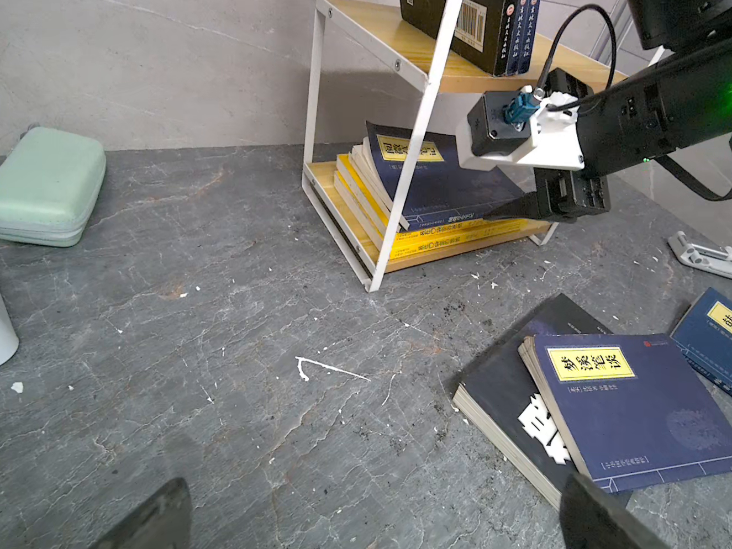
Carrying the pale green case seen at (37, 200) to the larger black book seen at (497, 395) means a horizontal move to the right in the frame.
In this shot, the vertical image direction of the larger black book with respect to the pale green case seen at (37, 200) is down.
